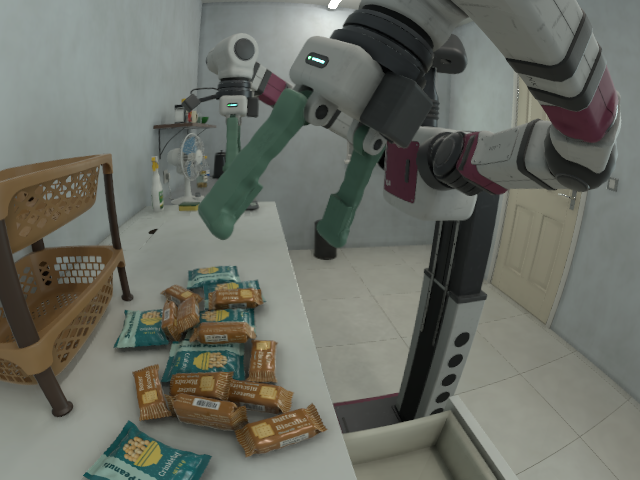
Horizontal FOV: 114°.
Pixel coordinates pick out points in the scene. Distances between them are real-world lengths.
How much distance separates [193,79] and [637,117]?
347.4 cm

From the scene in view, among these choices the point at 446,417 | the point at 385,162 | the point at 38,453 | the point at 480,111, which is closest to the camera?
the point at 38,453

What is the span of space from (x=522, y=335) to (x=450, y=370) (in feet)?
5.212

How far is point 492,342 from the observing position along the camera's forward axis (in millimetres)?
1942

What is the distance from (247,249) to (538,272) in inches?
92.27

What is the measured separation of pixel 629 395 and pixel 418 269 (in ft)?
7.434

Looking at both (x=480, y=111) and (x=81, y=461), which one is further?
(x=480, y=111)

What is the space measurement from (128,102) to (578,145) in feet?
5.179

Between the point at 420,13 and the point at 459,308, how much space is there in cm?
78.5

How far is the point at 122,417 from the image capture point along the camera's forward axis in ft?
1.163

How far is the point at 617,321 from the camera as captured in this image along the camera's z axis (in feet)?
4.642

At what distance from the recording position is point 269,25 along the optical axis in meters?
2.687

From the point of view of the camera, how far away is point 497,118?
8.376ft

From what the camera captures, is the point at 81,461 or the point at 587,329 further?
the point at 587,329

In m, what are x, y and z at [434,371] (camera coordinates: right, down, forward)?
(0.351, 0.404, 0.893)

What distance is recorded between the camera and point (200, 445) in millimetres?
339

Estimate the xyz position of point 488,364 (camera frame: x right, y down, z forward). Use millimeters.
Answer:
(1054, 779, 1729)

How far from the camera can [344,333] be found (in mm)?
2088

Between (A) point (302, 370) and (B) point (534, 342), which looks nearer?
(A) point (302, 370)

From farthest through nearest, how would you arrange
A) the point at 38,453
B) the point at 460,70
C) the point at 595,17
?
the point at 595,17 → the point at 460,70 → the point at 38,453

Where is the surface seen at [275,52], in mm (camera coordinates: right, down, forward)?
(-439, -1848, 2797)

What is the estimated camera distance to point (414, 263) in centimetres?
326.4

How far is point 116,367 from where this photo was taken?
450mm
